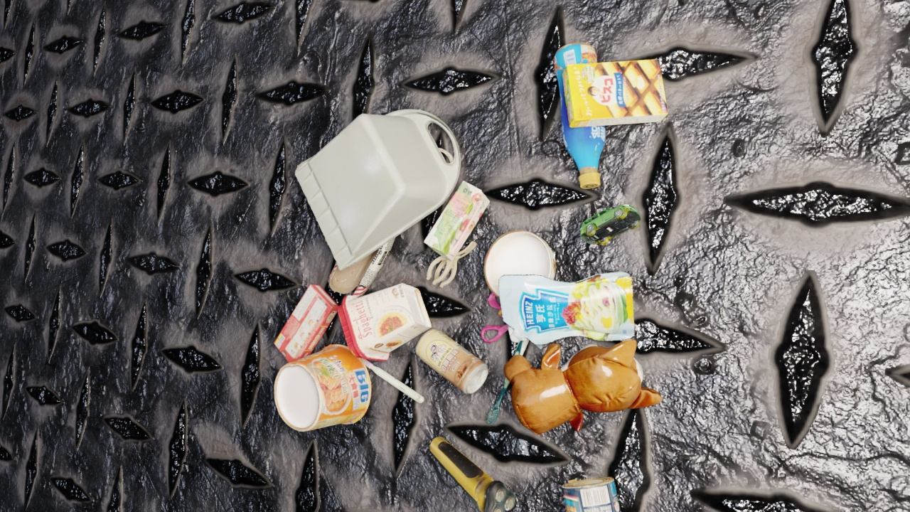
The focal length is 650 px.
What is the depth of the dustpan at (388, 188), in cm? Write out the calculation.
Opposite edges: (315, 219), (450, 128)
Real size across the view ≈ 28.6 cm
Size in pixels = sqrt((450 - 315)^2 + (219 - 128)^2) = 163 px
Depth = focal length * real size / size in pixels = 650 * 28.6 / 163 = 114.0 cm
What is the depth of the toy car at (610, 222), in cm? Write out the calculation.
Opposite edges: (582, 239), (635, 209)
Real size across the view ≈ 9.0 cm
Size in pixels = sqrt((635 - 582)^2 + (239 - 209)^2) = 61 px
Depth = focal length * real size / size in pixels = 650 * 9.0 / 61 = 95.9 cm
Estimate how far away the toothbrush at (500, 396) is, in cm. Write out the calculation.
Opposite edges: (525, 339), (489, 423)
Real size across the view ≈ 14.5 cm
Size in pixels = sqrt((525 - 489)^2 + (423 - 339)^2) = 91 px
Depth = focal length * real size / size in pixels = 650 * 14.5 / 91 = 103.6 cm
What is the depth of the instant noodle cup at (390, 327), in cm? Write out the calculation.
Opposite edges: (344, 335), (427, 311)
Real size across the view ≈ 14.8 cm
Size in pixels = sqrt((427 - 344)^2 + (335 - 311)^2) = 86 px
Depth = focal length * real size / size in pixels = 650 * 14.8 / 86 = 111.9 cm
